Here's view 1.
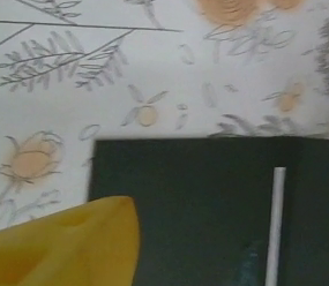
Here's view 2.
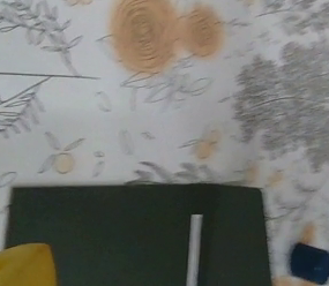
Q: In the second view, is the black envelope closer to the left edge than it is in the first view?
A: Yes
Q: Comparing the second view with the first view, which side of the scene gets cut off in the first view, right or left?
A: Right
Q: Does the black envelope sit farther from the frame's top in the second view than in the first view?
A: Yes
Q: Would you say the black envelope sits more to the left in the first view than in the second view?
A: No
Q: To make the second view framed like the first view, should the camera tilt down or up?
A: Down
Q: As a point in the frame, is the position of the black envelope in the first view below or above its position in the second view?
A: Above
